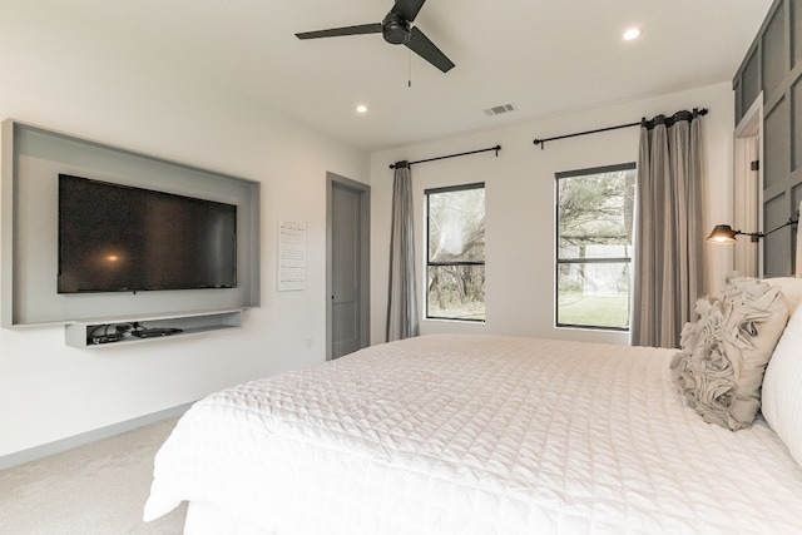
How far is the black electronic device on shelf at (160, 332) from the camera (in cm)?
274.6
